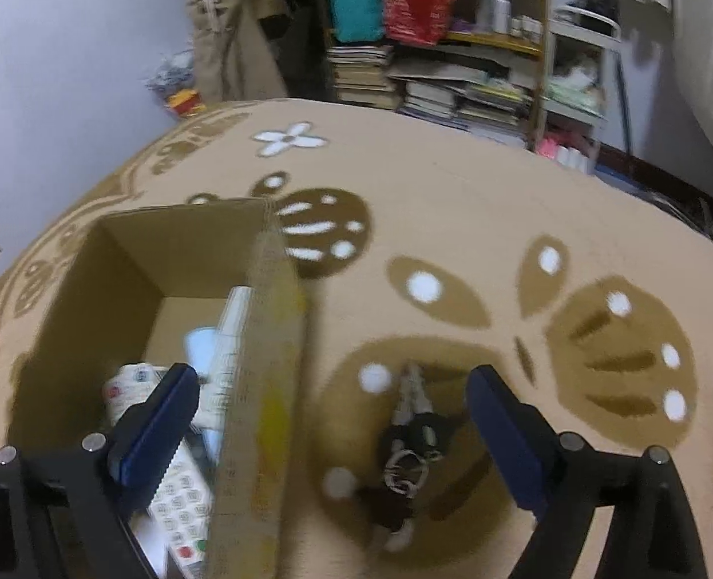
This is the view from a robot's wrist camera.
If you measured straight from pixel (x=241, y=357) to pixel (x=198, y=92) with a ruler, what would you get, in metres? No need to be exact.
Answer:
1.23 metres.
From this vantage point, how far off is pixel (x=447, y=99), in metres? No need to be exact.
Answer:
0.95 metres.
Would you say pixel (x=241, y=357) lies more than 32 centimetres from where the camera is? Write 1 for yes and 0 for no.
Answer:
0
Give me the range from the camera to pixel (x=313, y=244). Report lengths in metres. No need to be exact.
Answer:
0.31 metres.
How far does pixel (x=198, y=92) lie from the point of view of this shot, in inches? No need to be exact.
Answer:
40 inches.
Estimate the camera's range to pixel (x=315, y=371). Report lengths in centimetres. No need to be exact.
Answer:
24 centimetres.
